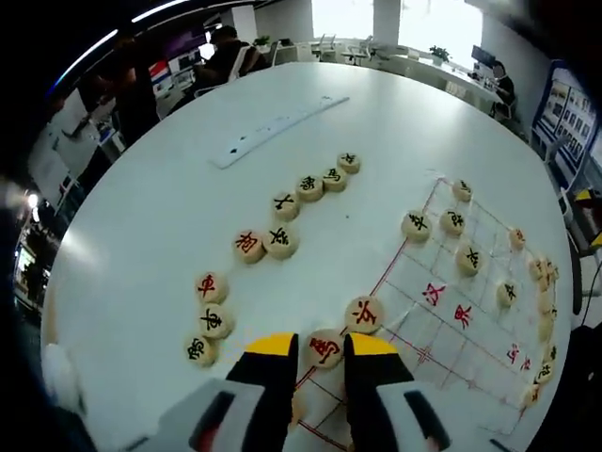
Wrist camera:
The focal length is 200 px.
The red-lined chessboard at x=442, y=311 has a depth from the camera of 12.7 cm.
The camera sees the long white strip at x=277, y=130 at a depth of 26.2 cm.
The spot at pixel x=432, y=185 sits 19.1 cm from the camera.
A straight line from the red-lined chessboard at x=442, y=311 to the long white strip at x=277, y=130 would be 30.6 cm long.
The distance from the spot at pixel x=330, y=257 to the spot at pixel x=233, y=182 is 14.5 cm.
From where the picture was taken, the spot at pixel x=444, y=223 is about 15.7 cm away.
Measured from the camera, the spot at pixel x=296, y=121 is 27.3 cm away.
